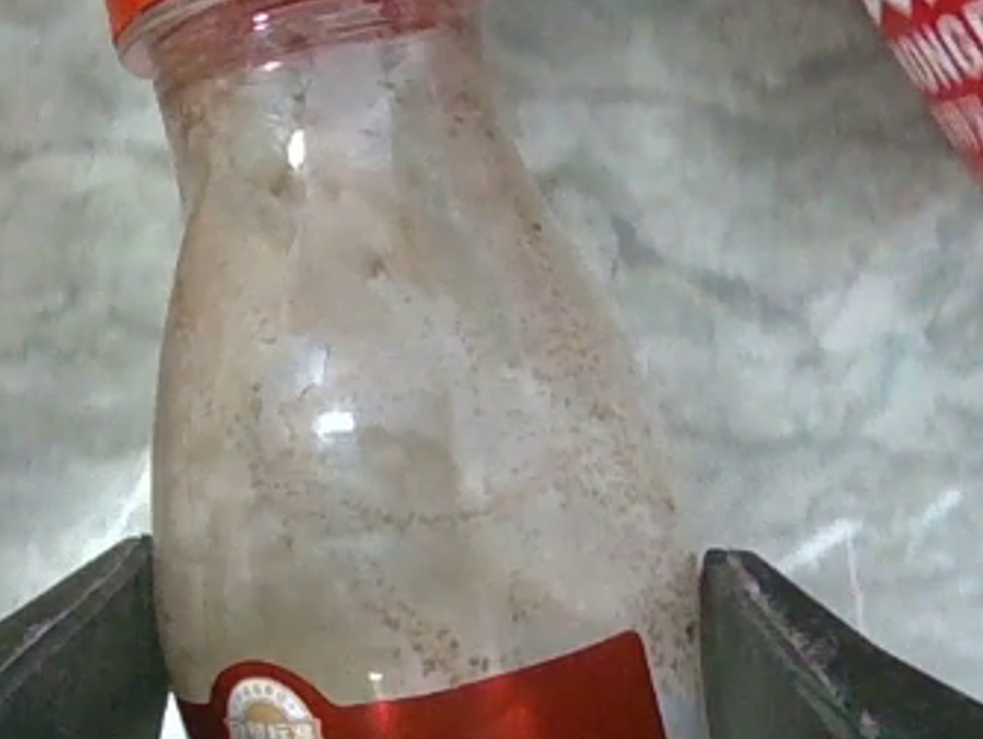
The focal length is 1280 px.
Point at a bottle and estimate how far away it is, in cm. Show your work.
Location: (413, 501)
Opposite edges: (153, 493), (650, 435)
Apparent span = √((650 − 153)² + (493 − 435)²) = 500 px
True span ≈ 5.0 cm
Depth = focal length × true span / apparent span = 1280 × 5.0 / 500 = 12.8 cm
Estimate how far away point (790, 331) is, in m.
0.169
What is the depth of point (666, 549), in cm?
12.8
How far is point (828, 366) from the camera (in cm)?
17.0
